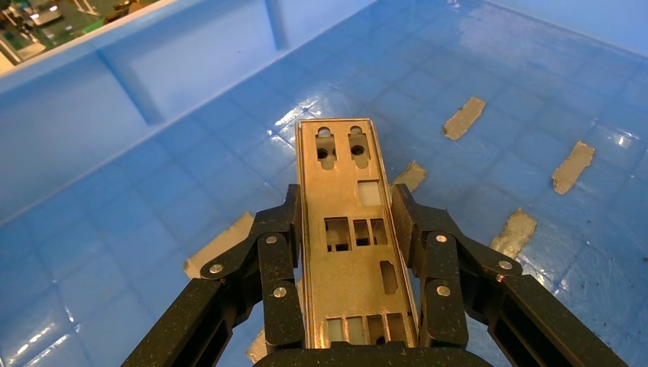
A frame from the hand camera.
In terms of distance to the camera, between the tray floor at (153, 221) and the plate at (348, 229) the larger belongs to the tray floor.
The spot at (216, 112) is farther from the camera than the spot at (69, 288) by 7.5 centimetres.
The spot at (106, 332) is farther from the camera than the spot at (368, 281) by 3.5 centimetres.
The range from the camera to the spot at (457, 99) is 24.8 centimetres.
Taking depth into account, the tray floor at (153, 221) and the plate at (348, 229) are 13.2 centimetres apart.
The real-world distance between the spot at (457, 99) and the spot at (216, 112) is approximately 18.6 centimetres.
